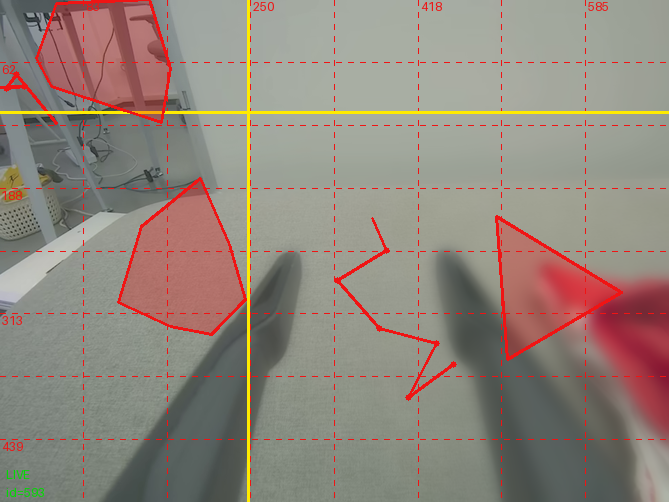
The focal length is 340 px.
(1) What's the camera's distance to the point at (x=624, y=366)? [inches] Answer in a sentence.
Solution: The range from the camera to the point at (x=624, y=366) is 6.8 inches.
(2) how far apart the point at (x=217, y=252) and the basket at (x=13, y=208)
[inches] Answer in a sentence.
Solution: From the point at (x=217, y=252) to the basket at (x=13, y=208) it is 50.5 inches.
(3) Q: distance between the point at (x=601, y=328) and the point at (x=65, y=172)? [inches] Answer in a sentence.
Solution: distance from the point at (x=601, y=328) to the point at (x=65, y=172) is roughly 87.0 inches
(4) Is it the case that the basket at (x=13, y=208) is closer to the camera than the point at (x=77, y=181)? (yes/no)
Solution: yes
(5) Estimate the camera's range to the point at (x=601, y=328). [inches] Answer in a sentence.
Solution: Along the camera's viewing axis, the point at (x=601, y=328) is 7.6 inches out.
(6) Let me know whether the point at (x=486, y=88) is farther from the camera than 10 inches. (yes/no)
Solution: yes
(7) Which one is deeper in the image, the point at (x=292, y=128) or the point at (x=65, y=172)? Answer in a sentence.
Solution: Of the point at (x=65, y=172) and the point at (x=292, y=128), the more remote from the camera is the point at (x=65, y=172).
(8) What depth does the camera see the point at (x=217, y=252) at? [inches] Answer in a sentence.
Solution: The scene depth at the point at (x=217, y=252) is 14.0 inches.
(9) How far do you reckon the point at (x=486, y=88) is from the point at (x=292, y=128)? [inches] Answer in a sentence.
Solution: The distance separating the point at (x=486, y=88) and the point at (x=292, y=128) is roughly 14.8 inches.
